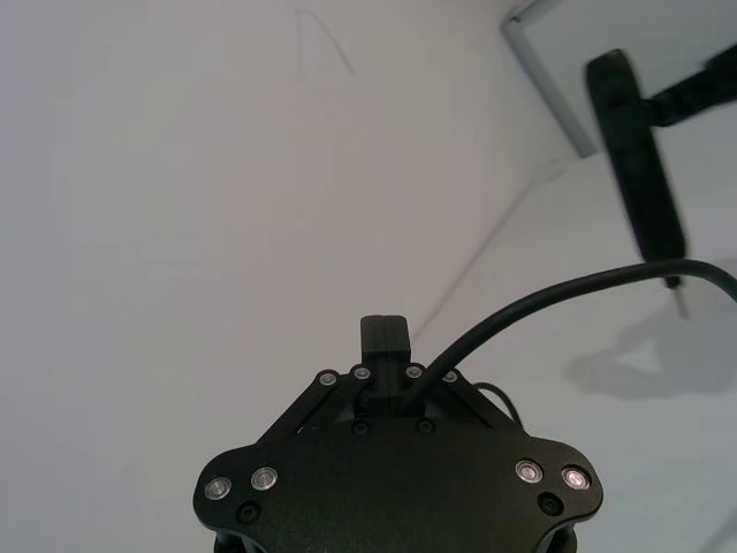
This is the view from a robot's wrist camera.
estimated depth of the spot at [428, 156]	67 cm
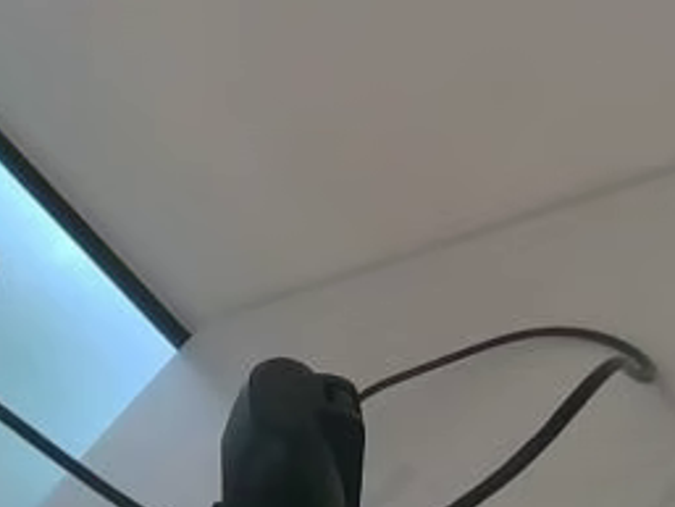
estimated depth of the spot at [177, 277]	92 cm
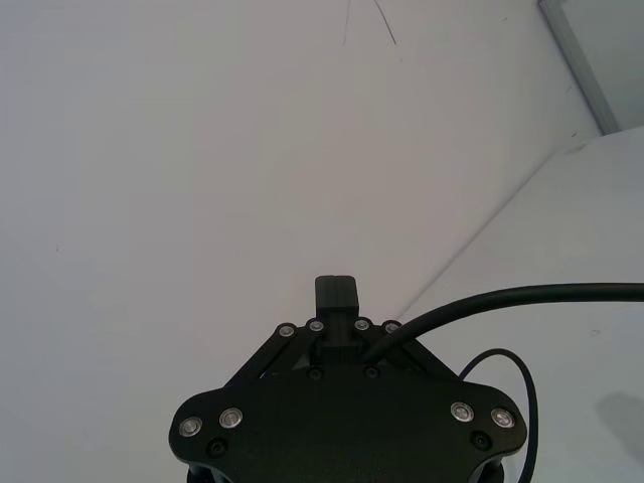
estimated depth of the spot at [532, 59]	71 cm
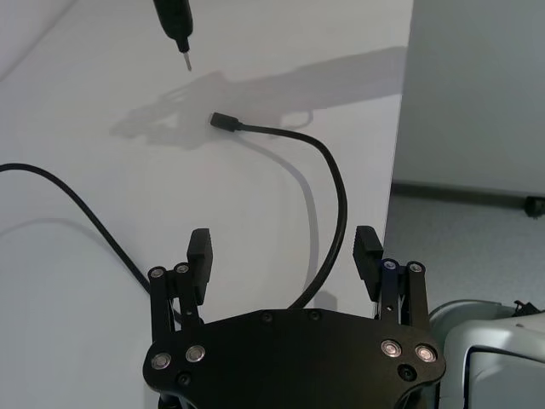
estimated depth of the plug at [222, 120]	33 cm
